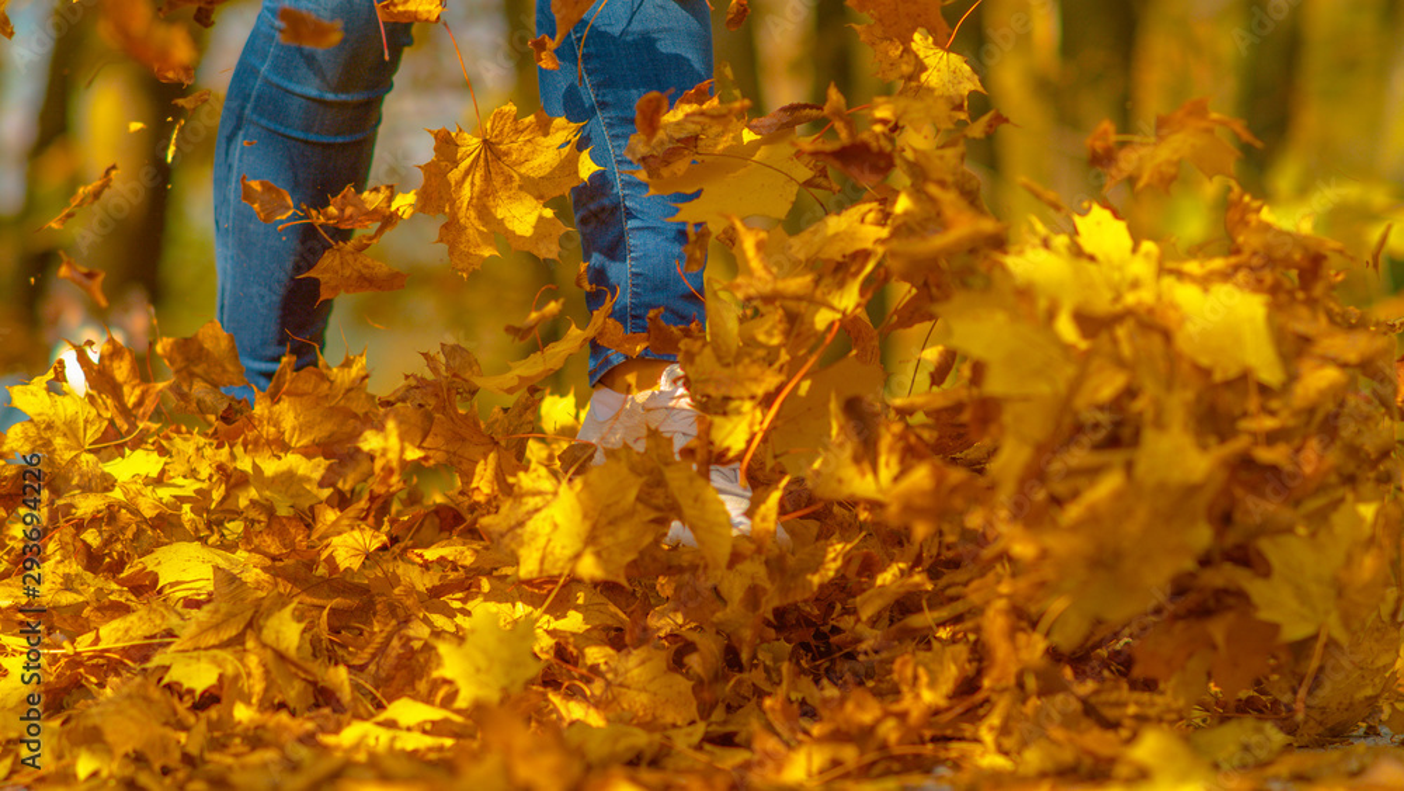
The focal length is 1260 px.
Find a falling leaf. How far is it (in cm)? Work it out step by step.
Position in the image: (503, 184)
Edge pixels: (438, 236), (579, 128)
Size in the image = sqrt((579 - 438)**2 + (236 - 128)**2) = 178 px
Real size ~ 14.1 cm
Distance = focal length * real size / size in the image = 1260 * 14.1 / 178 = 99.8 cm
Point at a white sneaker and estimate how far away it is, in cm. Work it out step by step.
Position in the image: (671, 423)
Edge pixels: (595, 389), (786, 544)
Size in the image = sqrt((786 - 595)**2 + (544 - 389)**2) = 246 px
Real size ~ 19.9 cm
Distance = focal length * real size / size in the image = 1260 * 19.9 / 246 = 101.9 cm
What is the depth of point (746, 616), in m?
0.82
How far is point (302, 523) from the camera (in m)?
1.05
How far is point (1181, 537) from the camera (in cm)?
62.9
